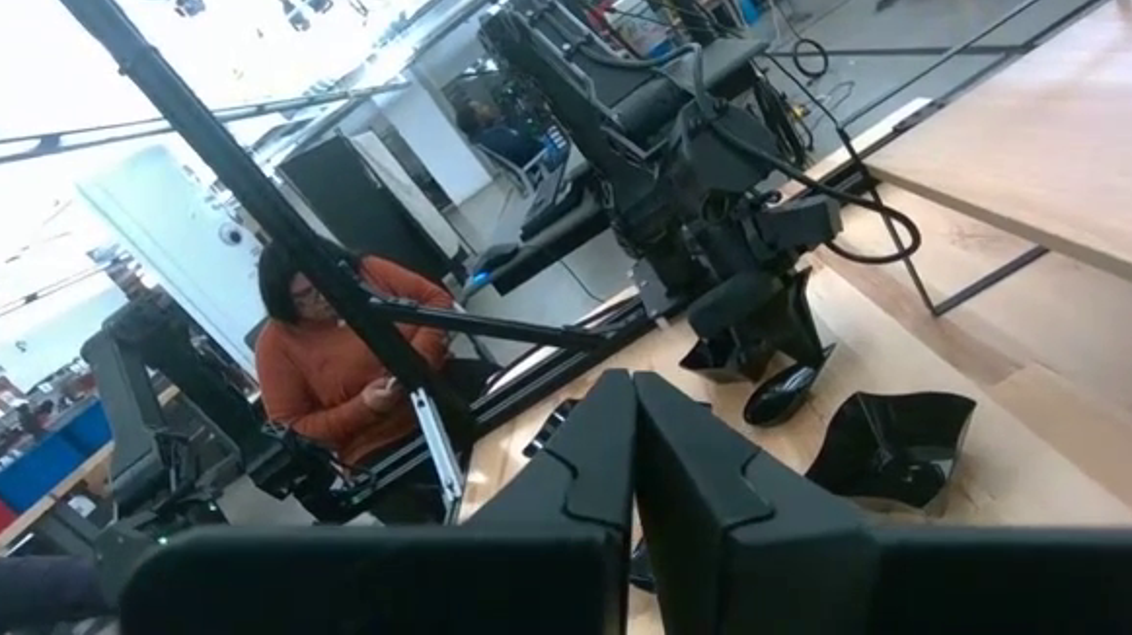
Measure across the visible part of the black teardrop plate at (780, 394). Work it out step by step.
True size ≈ 9.9 cm
Opposite edges: (752, 424), (831, 345)
Apparent size = √((831 - 752)² + (424 - 345)²) = 112 px
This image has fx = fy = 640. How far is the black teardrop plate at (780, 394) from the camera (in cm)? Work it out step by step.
Depth = focal length × true size / apparent size = 640 × 9.9 / 112 = 56.6 cm
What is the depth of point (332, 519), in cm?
96.1
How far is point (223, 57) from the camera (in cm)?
419.2
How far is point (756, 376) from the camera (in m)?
0.578
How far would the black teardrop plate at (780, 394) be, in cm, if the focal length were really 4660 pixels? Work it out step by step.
Depth = focal length × true size / apparent size = 4660 × 9.9 / 112 = 411.9 cm
